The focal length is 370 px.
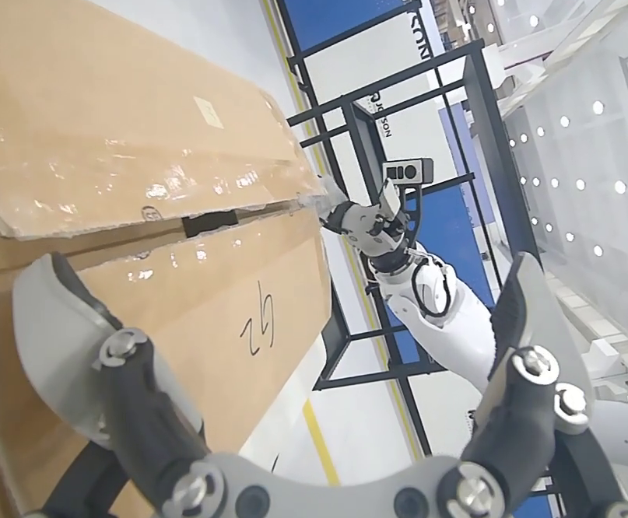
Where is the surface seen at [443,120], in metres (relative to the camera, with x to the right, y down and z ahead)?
(1.017, -1.081, 2.809)

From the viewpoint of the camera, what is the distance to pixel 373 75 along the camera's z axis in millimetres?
2840

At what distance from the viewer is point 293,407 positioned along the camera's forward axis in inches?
24.91

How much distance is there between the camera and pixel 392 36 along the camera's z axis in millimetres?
2713

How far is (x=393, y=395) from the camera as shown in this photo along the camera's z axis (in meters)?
3.288

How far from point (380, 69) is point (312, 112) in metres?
2.182

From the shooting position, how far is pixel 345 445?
2251 mm

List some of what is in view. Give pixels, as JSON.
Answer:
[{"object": "box", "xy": [92, 152]}]

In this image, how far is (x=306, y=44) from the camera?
2.886 m

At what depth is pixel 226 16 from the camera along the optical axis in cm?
213.5

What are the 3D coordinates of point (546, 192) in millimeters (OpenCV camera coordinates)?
(4023, -1144, 6112)

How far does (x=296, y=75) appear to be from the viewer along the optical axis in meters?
2.990
